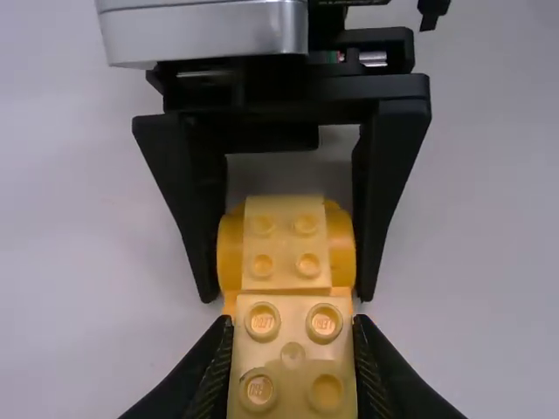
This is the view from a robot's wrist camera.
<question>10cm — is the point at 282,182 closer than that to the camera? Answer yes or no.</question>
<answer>no</answer>
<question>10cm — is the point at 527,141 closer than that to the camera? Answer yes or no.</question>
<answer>no</answer>
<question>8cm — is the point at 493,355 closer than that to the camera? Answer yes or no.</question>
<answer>no</answer>
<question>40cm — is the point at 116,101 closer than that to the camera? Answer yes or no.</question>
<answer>yes</answer>
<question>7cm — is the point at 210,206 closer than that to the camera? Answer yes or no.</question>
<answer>no</answer>
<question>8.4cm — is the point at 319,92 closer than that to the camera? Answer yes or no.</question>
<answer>no</answer>
